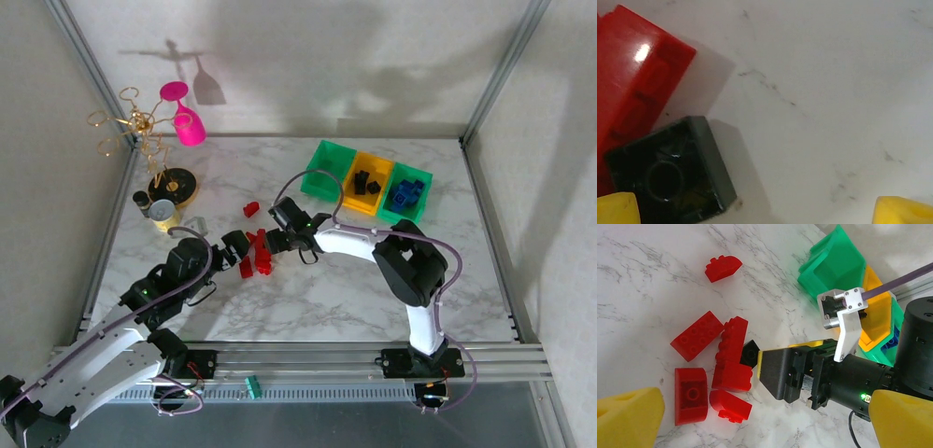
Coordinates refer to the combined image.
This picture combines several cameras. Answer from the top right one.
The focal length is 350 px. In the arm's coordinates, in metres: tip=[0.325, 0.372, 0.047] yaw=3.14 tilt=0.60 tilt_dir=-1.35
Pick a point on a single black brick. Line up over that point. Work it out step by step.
Single black brick: pixel (669, 180)
Going straight down, the gripper lands at: (769, 192)
Offset right in the image: about -0.030 m
Offset up in the image: about 0.006 m
Image right, in the arm's axes = (cos(yaw), sin(yaw)) = (cos(3.14), sin(3.14)) = (-1.000, 0.002)
Image up, in the arm's axes = (-sin(yaw), cos(yaw)) = (-0.002, -1.000)
Move = offset right * image right + offset up * image up = -0.030 * (-1.000, 0.002) + 0.006 * (-0.002, -1.000) = (0.030, -0.006) m
Goal = tip + move = (0.325, 0.372) + (0.030, -0.006) = (0.355, 0.366) m
Distance to move = sqrt(0.030^2 + (-0.006)^2) = 0.031 m
Lined up before moving (within 0.02 m)? 0.031 >= 0.02, so no
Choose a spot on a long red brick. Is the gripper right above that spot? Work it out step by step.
Long red brick: pixel (619, 103)
Going straight down, the gripper lands at: (769, 192)
Offset right in the image: about -0.042 m
Offset up in the image: about 0.030 m
Image right, in the arm's axes = (cos(yaw), sin(yaw)) = (cos(3.14), sin(3.14)) = (-1.000, 0.002)
Image up, in the arm's axes = (-sin(yaw), cos(yaw)) = (-0.002, -1.000)
Move = offset right * image right + offset up * image up = -0.042 * (-1.000, 0.002) + 0.030 * (-0.002, -1.000) = (0.042, -0.030) m
Goal = tip + move = (0.325, 0.372) + (0.042, -0.030) = (0.367, 0.342) m
Distance to move = sqrt(0.042^2 + (-0.030)^2) = 0.052 m
Lined up (within 0.02 m)? 0.052 >= 0.02, so no
